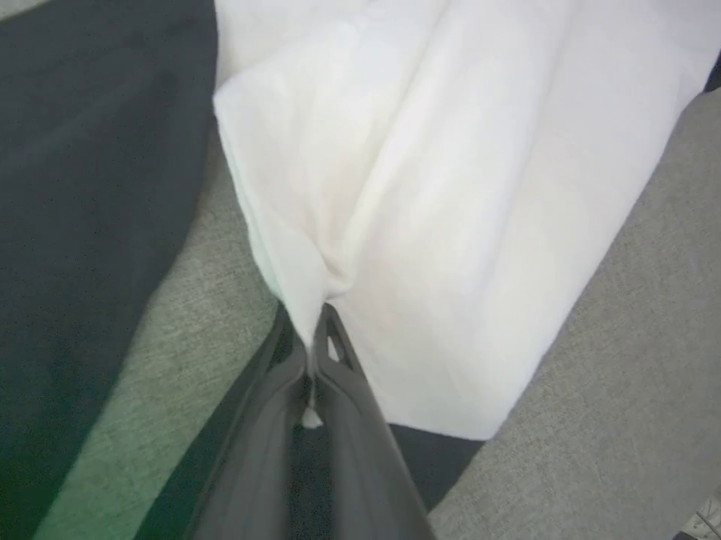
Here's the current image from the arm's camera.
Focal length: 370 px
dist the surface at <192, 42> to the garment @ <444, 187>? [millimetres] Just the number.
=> 99
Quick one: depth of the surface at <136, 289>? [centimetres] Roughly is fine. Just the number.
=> 10
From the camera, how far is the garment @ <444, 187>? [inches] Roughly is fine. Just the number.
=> 5
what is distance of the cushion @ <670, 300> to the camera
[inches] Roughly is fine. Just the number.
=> 7
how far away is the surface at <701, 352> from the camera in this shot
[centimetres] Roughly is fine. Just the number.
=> 18
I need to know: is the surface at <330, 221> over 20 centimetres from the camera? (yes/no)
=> no
